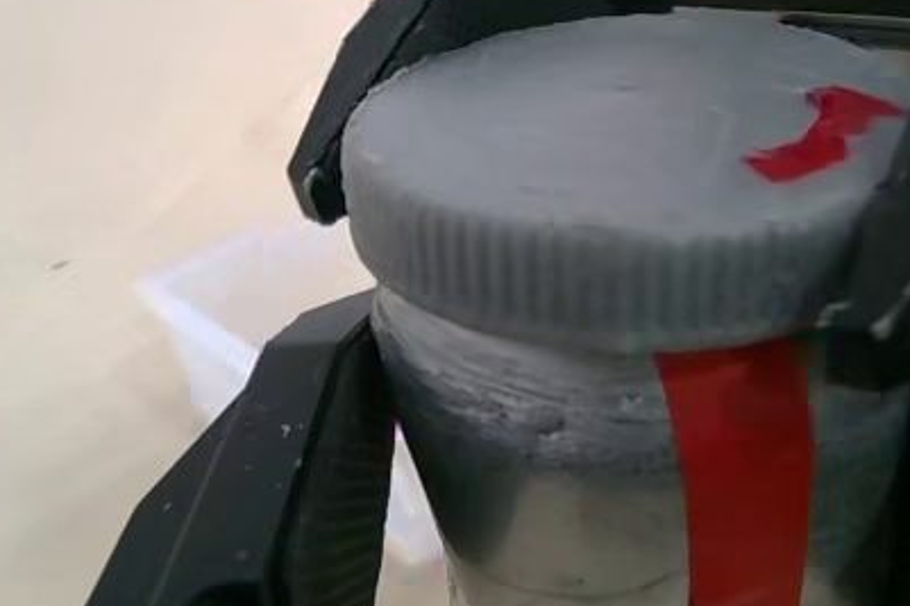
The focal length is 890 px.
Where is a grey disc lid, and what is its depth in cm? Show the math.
Location: (561, 184)
Edge pixels: (346, 181), (879, 181)
Size in the image = 879 - 346 = 533 px
Actual size ≈ 4.1 cm
Depth = focal length · actual size / size in the image = 890 · 4.1 / 533 = 6.8 cm
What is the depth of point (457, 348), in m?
0.068
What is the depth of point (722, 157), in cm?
6.7
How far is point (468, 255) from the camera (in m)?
0.062
